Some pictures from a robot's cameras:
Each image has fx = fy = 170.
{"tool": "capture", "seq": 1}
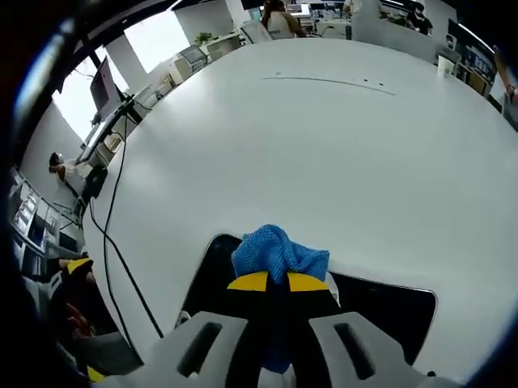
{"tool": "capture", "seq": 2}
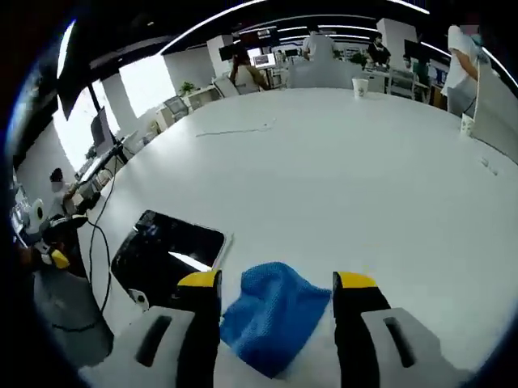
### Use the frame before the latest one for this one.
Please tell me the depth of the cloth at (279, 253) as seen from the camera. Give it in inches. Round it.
I'd estimate 4 inches.

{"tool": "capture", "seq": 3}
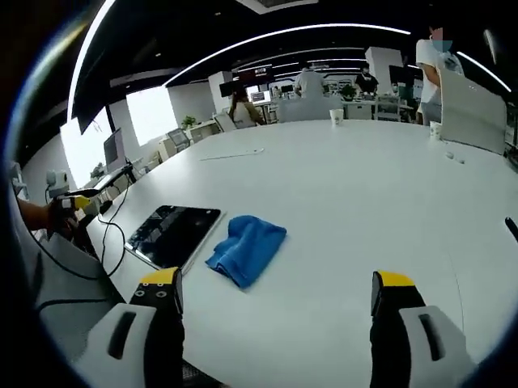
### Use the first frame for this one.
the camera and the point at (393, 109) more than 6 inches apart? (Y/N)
Y

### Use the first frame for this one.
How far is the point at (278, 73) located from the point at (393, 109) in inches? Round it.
11 inches

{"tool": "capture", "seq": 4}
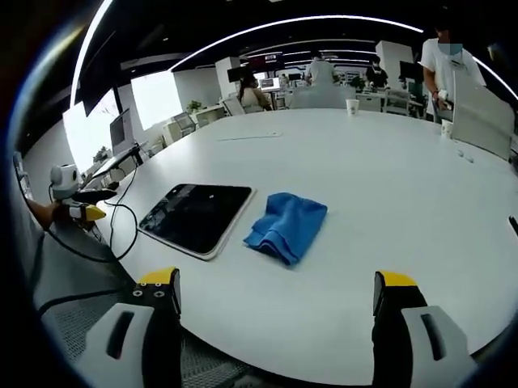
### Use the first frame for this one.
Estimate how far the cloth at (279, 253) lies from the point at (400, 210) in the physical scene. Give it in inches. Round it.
approx 5 inches

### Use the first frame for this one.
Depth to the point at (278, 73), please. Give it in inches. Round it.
Depth: 13 inches.

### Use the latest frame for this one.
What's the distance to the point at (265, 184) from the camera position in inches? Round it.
13 inches or so.

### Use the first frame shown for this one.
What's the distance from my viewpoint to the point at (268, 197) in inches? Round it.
Close to 7 inches.

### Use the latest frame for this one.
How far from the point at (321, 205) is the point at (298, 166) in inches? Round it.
Just about 6 inches.

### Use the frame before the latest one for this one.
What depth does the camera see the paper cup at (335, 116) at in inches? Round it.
It's 30 inches away.

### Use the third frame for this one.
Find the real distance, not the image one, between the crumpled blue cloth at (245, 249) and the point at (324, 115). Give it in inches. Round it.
It's about 43 inches.

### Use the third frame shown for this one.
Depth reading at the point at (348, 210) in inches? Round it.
The camera is 10 inches from the point at (348, 210).

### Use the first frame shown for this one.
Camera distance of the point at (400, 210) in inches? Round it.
Roughly 5 inches.

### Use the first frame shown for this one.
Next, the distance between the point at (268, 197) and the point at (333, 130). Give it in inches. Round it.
About 5 inches apart.

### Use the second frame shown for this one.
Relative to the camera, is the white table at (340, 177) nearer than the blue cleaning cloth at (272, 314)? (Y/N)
N

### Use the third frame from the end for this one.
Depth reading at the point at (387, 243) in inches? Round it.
Estimated at 6 inches.

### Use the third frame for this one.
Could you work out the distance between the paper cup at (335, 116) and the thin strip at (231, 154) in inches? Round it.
approx 22 inches

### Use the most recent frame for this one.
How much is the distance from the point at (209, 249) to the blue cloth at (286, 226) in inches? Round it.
I'd say 4 inches.

